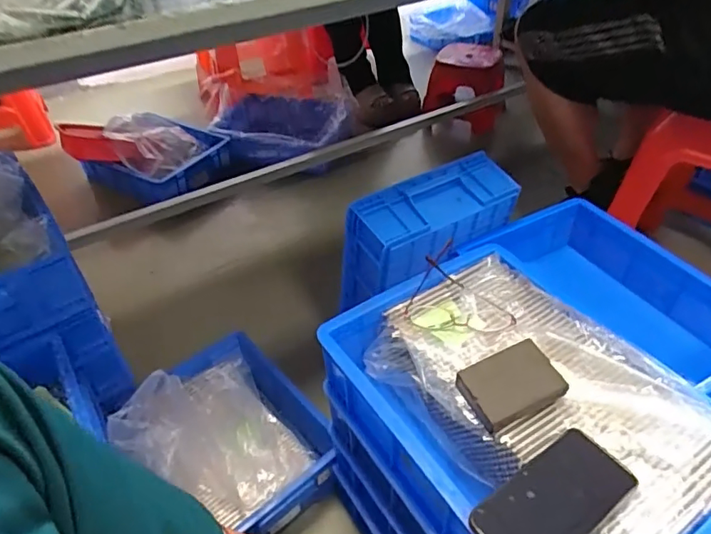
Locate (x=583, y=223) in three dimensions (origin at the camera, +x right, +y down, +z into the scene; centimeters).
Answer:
(43.4, -8.2, 99.9)

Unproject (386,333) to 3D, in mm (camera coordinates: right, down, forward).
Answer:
(39, 82, 654)

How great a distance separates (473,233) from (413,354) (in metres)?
0.35

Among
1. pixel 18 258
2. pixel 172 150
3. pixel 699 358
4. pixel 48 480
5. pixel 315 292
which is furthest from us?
pixel 172 150

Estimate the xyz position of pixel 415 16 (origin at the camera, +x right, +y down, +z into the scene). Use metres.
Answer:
(0.294, -1.232, 2.582)

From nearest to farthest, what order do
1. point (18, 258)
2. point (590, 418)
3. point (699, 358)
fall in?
point (590, 418)
point (18, 258)
point (699, 358)

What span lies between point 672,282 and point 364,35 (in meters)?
1.67

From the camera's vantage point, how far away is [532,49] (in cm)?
119.9

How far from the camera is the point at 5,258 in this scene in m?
0.76

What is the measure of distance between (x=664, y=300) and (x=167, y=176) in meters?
1.21

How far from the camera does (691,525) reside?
1.537 feet

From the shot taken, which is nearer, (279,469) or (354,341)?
(354,341)

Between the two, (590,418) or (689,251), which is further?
(689,251)

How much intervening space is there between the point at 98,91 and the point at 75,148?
0.48 meters

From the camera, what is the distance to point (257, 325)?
4.288 ft

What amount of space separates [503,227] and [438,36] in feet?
6.29

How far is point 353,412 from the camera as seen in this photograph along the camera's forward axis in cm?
65.3

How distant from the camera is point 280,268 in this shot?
131.5 cm

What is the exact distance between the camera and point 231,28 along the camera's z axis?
604mm

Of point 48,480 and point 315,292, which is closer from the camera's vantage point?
point 48,480

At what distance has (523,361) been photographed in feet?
1.94

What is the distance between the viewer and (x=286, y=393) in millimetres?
959

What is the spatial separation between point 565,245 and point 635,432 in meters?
0.54
